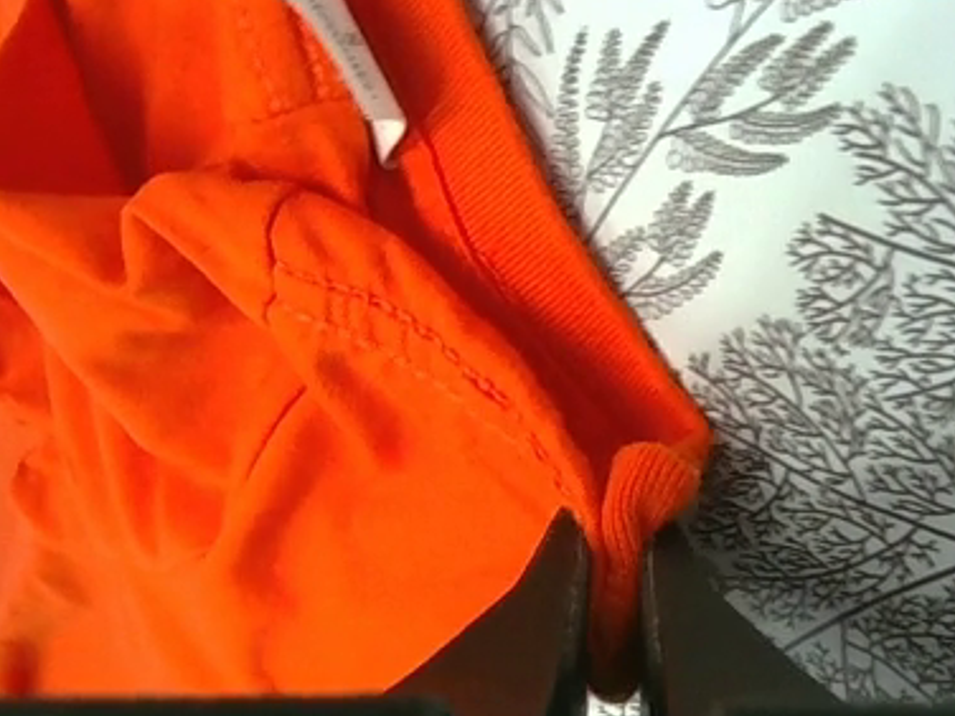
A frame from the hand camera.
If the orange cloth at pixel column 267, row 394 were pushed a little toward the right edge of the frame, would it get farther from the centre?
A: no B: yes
A
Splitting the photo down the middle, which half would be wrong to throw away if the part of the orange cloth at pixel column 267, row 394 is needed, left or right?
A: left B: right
A
